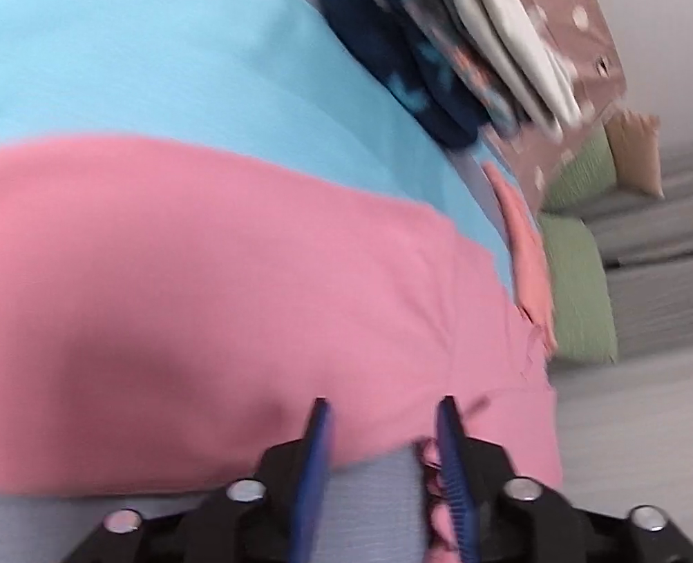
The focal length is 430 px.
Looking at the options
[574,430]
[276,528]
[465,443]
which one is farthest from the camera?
[574,430]

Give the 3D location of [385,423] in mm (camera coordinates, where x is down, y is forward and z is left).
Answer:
(70, 203, -19)

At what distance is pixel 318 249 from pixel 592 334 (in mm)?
1287

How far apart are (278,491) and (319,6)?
30.2 cm

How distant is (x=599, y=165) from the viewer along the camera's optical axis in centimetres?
135.1

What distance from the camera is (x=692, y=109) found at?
3.995 ft

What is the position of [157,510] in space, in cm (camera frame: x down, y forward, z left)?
(7.0, 11.1, 6.1)

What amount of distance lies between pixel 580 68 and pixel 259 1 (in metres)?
1.236

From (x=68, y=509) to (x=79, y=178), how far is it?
0.104 m

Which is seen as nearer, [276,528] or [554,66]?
[276,528]

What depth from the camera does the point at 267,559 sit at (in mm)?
65

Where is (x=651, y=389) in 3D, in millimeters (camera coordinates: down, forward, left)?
(370, 1178, -1055)

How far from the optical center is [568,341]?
1199 millimetres

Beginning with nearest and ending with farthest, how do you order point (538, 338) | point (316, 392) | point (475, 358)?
point (316, 392), point (475, 358), point (538, 338)

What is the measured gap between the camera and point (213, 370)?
0.456 feet

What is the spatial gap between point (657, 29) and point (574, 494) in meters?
1.676

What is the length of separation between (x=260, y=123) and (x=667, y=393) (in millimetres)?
1543

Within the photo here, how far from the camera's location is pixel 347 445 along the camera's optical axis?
0.590ft

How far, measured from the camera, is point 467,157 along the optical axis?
0.469 meters

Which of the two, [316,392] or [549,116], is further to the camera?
[549,116]

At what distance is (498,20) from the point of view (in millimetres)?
222

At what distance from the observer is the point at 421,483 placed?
8.94 inches

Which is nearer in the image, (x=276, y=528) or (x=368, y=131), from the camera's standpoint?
(x=276, y=528)
